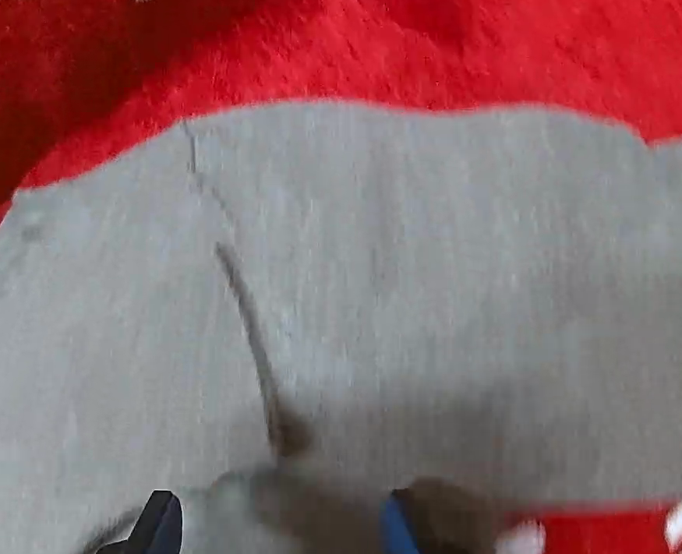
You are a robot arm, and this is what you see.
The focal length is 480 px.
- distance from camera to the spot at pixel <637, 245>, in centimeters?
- 15.7 centimeters
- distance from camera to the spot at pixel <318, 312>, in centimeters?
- 15.3 centimeters
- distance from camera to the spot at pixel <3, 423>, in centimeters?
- 18.1 centimeters
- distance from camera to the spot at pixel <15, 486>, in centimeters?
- 16.1 centimeters
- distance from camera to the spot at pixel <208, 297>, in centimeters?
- 16.7 centimeters
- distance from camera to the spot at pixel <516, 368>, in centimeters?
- 14.0 centimeters
